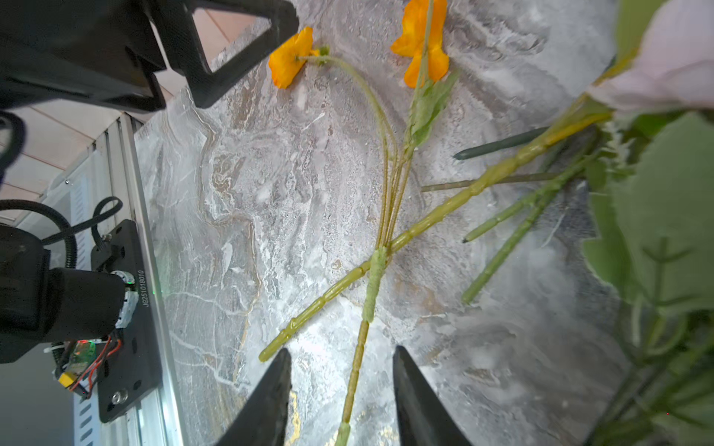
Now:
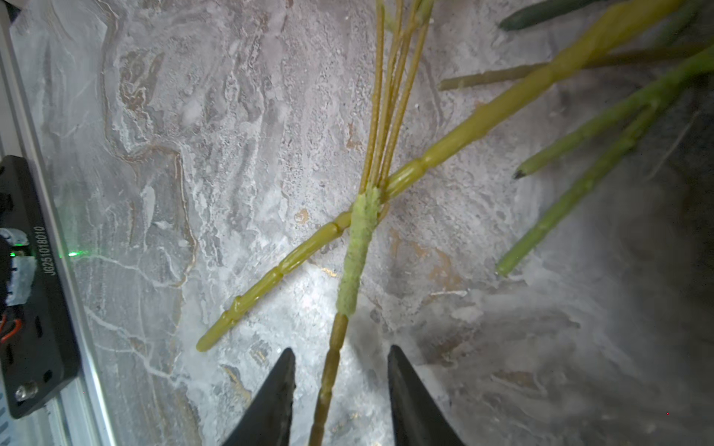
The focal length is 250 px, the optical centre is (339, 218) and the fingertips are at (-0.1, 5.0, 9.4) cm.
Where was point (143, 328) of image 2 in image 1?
[215, 346]
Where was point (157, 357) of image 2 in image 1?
[224, 368]
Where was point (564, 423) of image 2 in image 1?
[512, 404]
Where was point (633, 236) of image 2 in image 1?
[541, 278]
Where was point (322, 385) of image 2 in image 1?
[349, 384]
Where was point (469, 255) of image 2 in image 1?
[445, 290]
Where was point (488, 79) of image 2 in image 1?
[447, 187]
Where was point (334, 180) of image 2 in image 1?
[358, 241]
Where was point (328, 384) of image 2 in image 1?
[353, 383]
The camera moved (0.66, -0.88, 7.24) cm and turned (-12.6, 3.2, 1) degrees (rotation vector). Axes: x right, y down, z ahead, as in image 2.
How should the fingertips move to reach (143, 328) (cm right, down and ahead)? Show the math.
Same point in image 1: (215, 346)
Lens distortion: small
Corrected for the turn = (215, 346) rotated by (12.6, -3.2, -1) degrees = (210, 287)
Shift in x = 210 - 143 = 67 px
Pixels from centre = 210 - 339 = -129 px
Depth = (focal length * move right - pixels from centre * move ahead) / shift = (250 * 0.66 - (-129) * 7.24) / 67 = (165 - (-933.96)) / 67 = 1098.96 / 67 = 16.4 cm
Right of the camera: about -12.9 cm
Down from the camera: about 6.8 cm
Offset = (right, down, depth) - fingertips = (-12.9, 6.8, 16.4) - (-0.1, 5.0, 9.4) = (-12.8, 1.8, 7.0) cm
Between the fingers? no
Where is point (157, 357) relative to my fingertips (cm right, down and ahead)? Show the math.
Same point in image 1: (224, 368)
Lens distortion: small
Corrected for the turn = (224, 368) rotated by (12.6, -3.2, -1) degrees = (221, 306)
Shift in x = 221 - 157 = 64 px
Pixels from centre = 221 - 339 = -118 px
Depth = (focal length * move right - pixels from centre * move ahead) / shift = (250 * 0.66 - (-118) * 7.24) / 64 = (165 - (-854.32)) / 64 = 1019.32 / 64 = 15.9 cm
Right of the camera: about -11.6 cm
Down from the camera: about 8.3 cm
Offset = (right, down, depth) - fingertips = (-11.6, 8.3, 15.9) - (-0.1, 5.0, 9.4) = (-11.5, 3.3, 6.5) cm
Between the fingers? no
